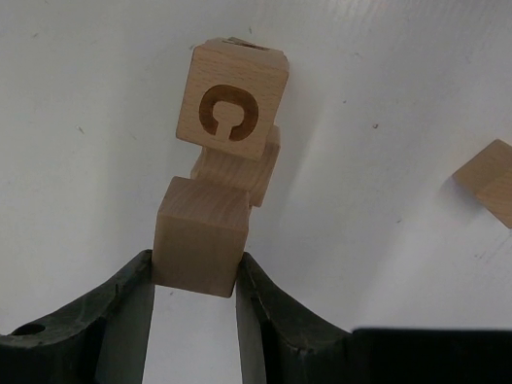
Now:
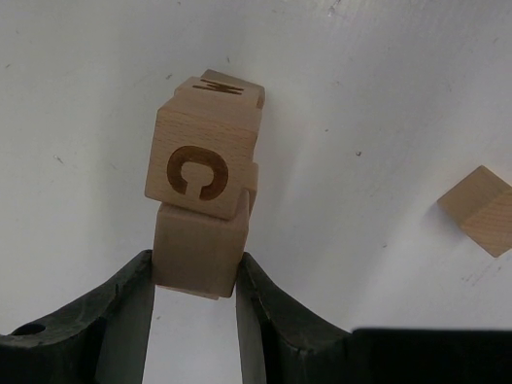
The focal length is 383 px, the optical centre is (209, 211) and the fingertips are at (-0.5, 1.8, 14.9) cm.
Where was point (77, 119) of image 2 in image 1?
[100, 89]
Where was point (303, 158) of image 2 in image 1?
[321, 130]
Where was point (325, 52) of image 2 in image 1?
[346, 22]
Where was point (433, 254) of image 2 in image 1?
[447, 229]
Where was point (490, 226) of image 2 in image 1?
[506, 195]
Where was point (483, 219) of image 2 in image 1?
[499, 189]
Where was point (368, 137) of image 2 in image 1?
[385, 109]
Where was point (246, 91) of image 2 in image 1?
[271, 50]
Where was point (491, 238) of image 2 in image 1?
[507, 208]
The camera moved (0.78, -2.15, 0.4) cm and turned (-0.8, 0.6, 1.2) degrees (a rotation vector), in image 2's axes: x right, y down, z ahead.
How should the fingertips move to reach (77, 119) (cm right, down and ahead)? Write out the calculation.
In image 1: (100, 89)
Lens distortion: small
Without the rotation = (100, 89) rotated by (0.8, -0.6, -1.2) degrees = (93, 85)
Parallax in y = 85 - 119 = -34 px
Pixels from centre = 85 - 211 = -126 px
Depth = (focal length × move down - pixels from centre × move ahead) / parallax = (383 × (-2.15) - (-126) × 0.4) / (-34) = (-823.45 - (-50.4)) / (-34) = -773.05 / (-34) = 22.7 cm
Right of the camera = (x - centre x) × depth / focal length = (77 - 209) × 22.7 / 383 = -7.8 cm
Down from the camera = (y - centre y) × depth / focal length = (119 - 211) × 22.7 / 383 = -5.5 cm
Offset = (right, down, depth) - fingertips = (-7.8, -5.5, 22.7) - (-0.5, 1.8, 14.9) = (-7.3, -7.3, 7.8) cm
Between the fingers? no
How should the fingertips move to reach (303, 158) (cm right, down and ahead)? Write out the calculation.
In image 1: (321, 130)
Lens distortion: small
Without the rotation = (321, 130) rotated by (0.8, -0.6, -1.2) degrees = (315, 122)
Parallax in y = 122 - 158 = -36 px
Pixels from centre = 122 - 211 = -89 px
Depth = (focal length × move down - pixels from centre × move ahead) / parallax = (383 × (-2.15) - (-89) × 0.4) / (-36) = (-823.45 - (-35.6)) / (-36) = -787.85 / (-36) = 21.9 cm
Right of the camera = (x - centre x) × depth / focal length = (303 - 209) × 21.9 / 383 = 5.4 cm
Down from the camera = (y - centre y) × depth / focal length = (158 - 211) × 21.9 / 383 = -3.0 cm
Offset = (right, down, depth) - fingertips = (5.4, -3.0, 21.9) - (-0.5, 1.8, 14.9) = (5.9, -4.8, 7.0) cm
Between the fingers? no
